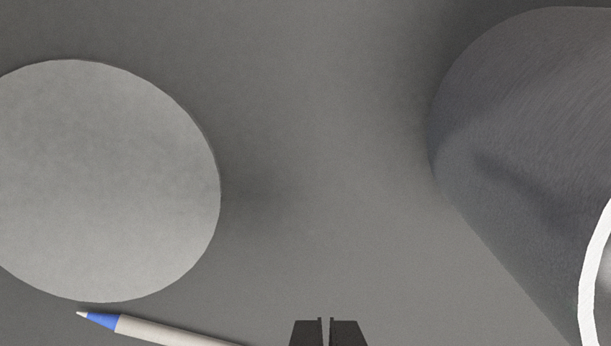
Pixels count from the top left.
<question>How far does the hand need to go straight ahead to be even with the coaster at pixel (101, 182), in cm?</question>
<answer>5.4 cm</answer>
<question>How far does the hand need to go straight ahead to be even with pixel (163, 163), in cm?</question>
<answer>5.5 cm</answer>
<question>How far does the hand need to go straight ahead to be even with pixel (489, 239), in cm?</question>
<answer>0.9 cm</answer>
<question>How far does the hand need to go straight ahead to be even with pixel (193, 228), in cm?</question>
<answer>5.5 cm</answer>
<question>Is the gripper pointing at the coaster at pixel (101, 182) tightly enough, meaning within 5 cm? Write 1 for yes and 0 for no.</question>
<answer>0</answer>
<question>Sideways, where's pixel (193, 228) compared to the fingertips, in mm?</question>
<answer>left by 48 mm</answer>
